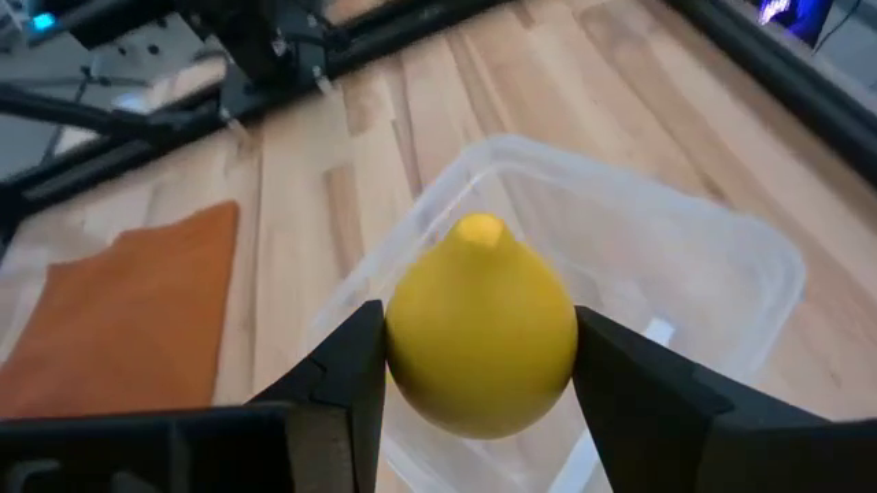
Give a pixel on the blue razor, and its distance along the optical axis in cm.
I don't see a blue razor.
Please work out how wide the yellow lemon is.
4.2 cm
